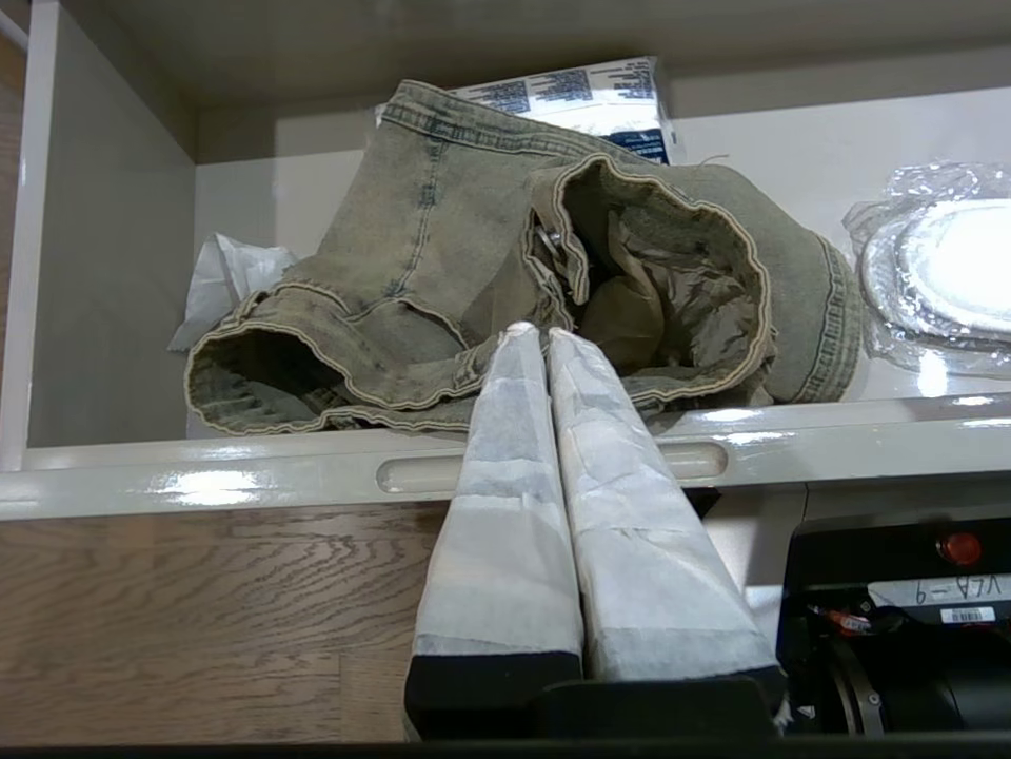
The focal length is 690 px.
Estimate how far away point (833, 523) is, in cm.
56.4
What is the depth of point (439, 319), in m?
0.420
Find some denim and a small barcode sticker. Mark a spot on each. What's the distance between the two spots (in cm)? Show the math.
Denim: at (754, 330), depth: about 24.6 cm
Small barcode sticker: at (955, 615), depth: about 55.0 cm
Difference across the image: about 35.1 cm
Depth difference = 55.0 - 24.6 = 30.4 cm
Distance = sqrt(difference across the image^2 + depth difference^2) = sqrt(35.1^2 + 30.4^2) = 46.4 cm
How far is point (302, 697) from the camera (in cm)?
81.4
